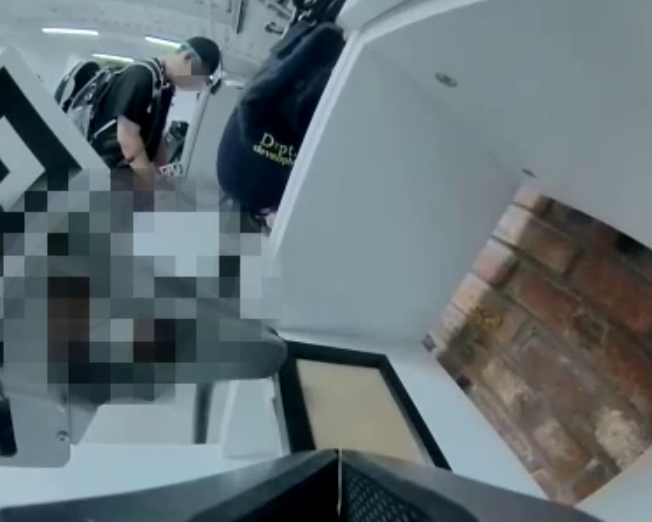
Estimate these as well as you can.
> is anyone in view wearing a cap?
Yes, the person at the upper left has a dark cap on.
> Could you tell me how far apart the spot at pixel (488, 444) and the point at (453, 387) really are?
76 mm
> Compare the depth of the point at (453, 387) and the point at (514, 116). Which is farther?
The point at (453, 387)
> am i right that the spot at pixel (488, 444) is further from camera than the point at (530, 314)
No
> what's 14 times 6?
14 times 6 is 84.
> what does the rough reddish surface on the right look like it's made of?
It looks like it's made of brick.
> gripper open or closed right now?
It looks closed, with the two dark jaws meeting at the bottom of the photo.
